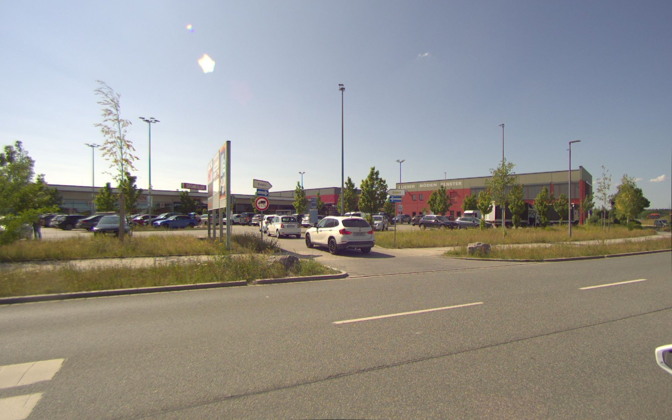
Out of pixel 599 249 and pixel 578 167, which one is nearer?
pixel 599 249

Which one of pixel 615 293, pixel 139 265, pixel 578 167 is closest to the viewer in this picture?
pixel 615 293

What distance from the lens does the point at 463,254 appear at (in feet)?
45.9

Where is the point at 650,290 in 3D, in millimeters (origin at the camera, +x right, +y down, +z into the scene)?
(6442, 1541, 7115)

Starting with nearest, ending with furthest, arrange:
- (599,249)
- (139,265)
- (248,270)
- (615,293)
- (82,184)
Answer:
(615,293) < (248,270) < (139,265) < (599,249) < (82,184)

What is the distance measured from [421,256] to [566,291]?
267 inches

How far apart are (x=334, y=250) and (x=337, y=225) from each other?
1020 millimetres

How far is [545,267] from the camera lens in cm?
1080

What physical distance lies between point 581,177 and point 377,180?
6827cm

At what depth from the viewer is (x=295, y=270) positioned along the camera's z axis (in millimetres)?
9310

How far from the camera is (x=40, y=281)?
6.76 metres

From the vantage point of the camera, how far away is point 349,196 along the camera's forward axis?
42.2 metres

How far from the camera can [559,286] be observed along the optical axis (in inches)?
298

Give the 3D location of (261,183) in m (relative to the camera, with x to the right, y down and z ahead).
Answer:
(-3.32, -1.19, 14.93)

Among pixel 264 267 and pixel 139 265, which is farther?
pixel 139 265

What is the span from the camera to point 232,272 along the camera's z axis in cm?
849

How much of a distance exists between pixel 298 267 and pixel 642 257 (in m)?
14.3

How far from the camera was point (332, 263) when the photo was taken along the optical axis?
36.1 ft

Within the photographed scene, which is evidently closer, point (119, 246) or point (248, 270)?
point (248, 270)

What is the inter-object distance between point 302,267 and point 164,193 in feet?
243

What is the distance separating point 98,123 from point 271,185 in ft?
23.3

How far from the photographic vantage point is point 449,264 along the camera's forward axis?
453 inches

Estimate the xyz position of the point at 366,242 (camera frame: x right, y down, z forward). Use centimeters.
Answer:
(116, 116, 1407)
